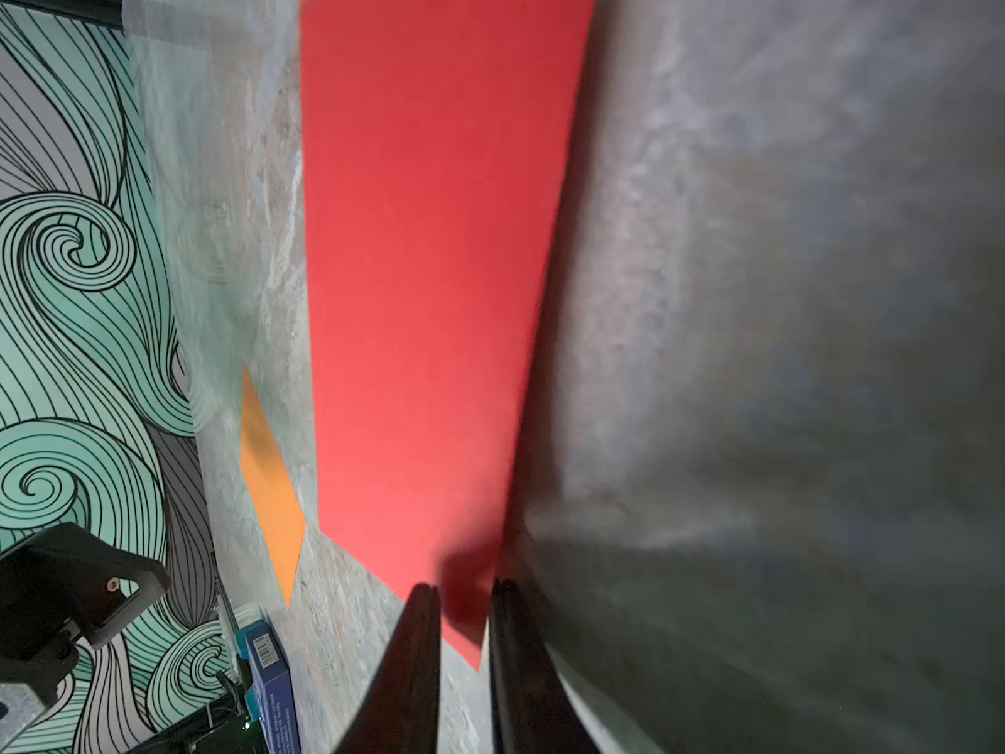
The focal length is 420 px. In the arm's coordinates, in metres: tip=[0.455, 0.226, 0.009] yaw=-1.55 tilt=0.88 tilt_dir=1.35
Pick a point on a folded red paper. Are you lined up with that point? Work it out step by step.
Folded red paper: pixel (429, 261)
Spot straight below the gripper: (476, 600)
Error right in the picture: about -0.014 m
Error up in the picture: about 0.071 m
Picture right, in the arm's axes = (cos(yaw), sin(yaw)) = (cos(-1.55), sin(-1.55)) = (0.021, -1.000)
Picture up, in the arm's axes = (-sin(yaw), cos(yaw)) = (1.000, 0.021)
Move = error right * picture right + error up * picture up = -0.014 * (0.021, -1.000) + 0.071 * (1.000, 0.021) = (0.071, 0.015) m
Target = tip + move = (0.455, 0.226) + (0.071, 0.015) = (0.526, 0.241) m
Length of the move = sqrt(0.071^2 + 0.015^2) = 0.073 m
Lined up (within 0.02 m)? 0.073 >= 0.02, so no
